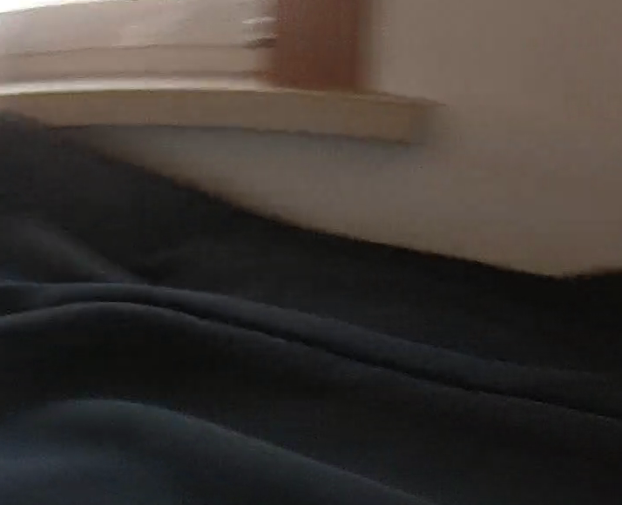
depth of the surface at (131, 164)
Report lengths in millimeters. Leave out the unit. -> 482
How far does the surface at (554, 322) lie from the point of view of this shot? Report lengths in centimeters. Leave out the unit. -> 37.9
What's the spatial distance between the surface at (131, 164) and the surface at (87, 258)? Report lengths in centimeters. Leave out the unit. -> 11.3
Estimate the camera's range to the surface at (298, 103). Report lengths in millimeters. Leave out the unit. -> 429
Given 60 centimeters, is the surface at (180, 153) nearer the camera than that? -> Yes
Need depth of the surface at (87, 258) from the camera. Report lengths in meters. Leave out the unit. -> 0.395
